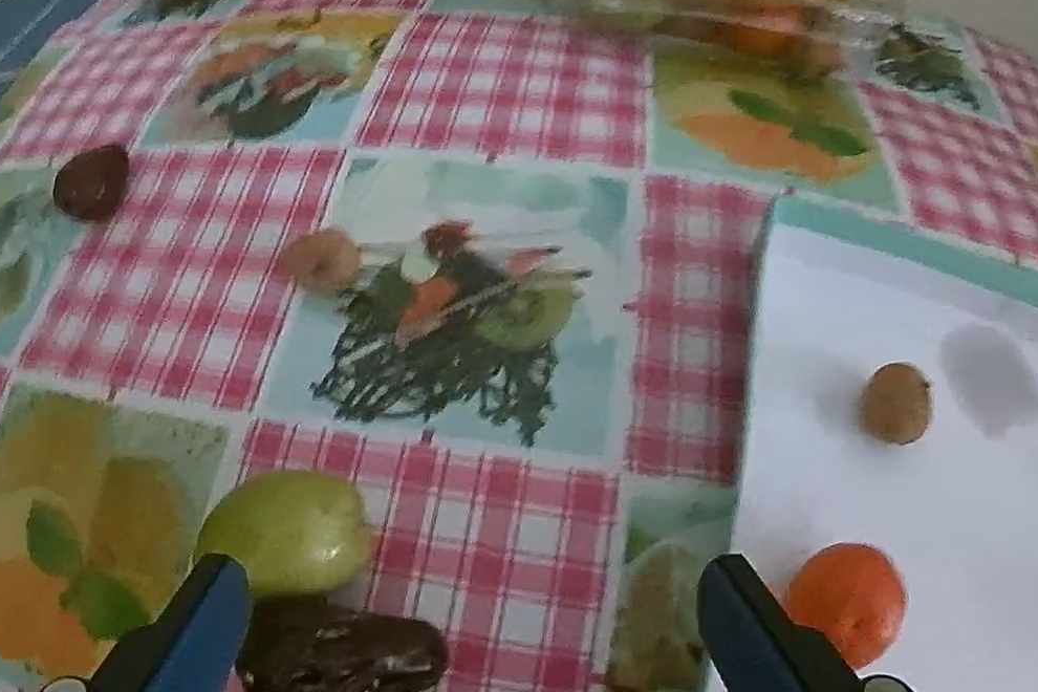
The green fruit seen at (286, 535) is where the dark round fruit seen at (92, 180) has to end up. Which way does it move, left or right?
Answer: Right
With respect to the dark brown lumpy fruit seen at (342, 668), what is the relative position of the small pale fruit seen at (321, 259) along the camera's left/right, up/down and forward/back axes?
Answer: 0.8 inches left, 4.4 inches up and 2.8 inches forward
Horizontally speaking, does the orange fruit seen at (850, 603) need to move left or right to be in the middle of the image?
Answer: Left
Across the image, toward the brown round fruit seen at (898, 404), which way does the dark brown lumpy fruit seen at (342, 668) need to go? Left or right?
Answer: Right
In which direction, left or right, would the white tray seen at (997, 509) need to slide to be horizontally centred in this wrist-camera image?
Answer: Left
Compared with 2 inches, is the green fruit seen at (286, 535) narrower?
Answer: Yes
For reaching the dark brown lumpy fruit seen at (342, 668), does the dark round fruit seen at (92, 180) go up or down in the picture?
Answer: Down
